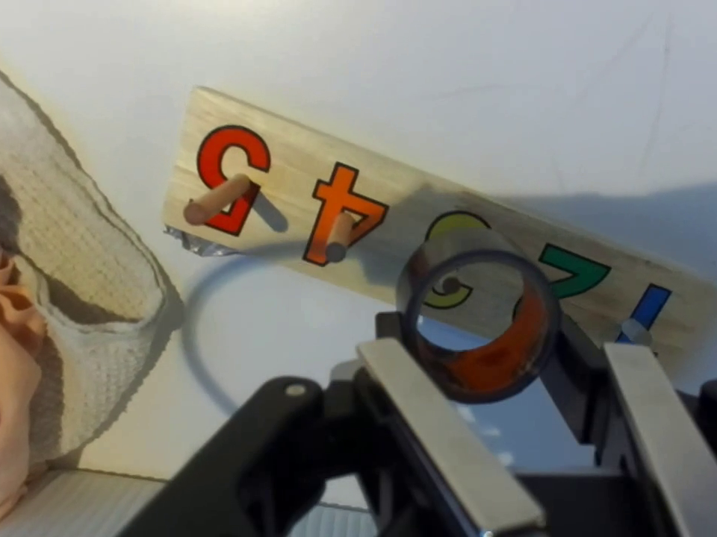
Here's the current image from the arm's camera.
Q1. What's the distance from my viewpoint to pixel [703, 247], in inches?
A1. 8.5 in.

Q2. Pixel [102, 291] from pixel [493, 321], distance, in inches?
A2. Estimated: 6.4 in.

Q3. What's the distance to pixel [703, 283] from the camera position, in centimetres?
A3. Its depth is about 21.0 cm.

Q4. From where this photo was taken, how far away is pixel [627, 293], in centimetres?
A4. Pixel [627, 293] sits about 21.3 cm away.

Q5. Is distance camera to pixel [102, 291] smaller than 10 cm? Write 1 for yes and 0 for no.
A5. 0

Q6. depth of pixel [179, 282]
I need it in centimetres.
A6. About 23.5 cm from the camera.

